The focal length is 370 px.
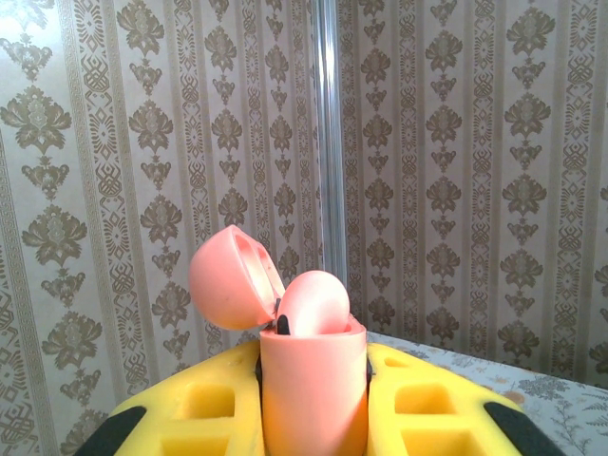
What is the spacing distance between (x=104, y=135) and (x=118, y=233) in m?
0.131

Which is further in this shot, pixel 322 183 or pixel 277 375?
pixel 322 183

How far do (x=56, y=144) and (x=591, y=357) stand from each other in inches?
34.03

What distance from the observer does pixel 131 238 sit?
52.1cm

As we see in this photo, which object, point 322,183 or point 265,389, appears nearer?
point 265,389

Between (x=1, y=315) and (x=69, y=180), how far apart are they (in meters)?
0.171

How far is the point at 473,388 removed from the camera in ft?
0.220

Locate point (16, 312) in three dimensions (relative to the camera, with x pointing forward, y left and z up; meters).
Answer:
(0.418, 0.332, -0.095)

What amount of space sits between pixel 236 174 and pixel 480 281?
50.8cm

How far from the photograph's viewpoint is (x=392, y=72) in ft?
2.488

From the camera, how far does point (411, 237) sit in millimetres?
787

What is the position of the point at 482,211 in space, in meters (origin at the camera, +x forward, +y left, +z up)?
(0.693, -0.329, 0.032)

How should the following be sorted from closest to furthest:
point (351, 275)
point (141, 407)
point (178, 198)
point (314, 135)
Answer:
point (141, 407) < point (178, 198) < point (314, 135) < point (351, 275)

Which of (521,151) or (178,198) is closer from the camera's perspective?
(178,198)

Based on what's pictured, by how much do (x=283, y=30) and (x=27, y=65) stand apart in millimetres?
476

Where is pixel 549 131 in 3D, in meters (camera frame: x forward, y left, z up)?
(0.611, -0.404, 0.162)

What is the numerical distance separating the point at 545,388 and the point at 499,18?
614 millimetres

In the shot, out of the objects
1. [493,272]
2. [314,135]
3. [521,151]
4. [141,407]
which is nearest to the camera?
[141,407]

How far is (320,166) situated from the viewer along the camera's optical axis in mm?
865

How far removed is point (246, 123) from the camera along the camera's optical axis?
680 millimetres

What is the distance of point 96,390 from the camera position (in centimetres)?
49.2

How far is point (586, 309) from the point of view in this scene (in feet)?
2.016

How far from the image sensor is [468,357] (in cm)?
67.1
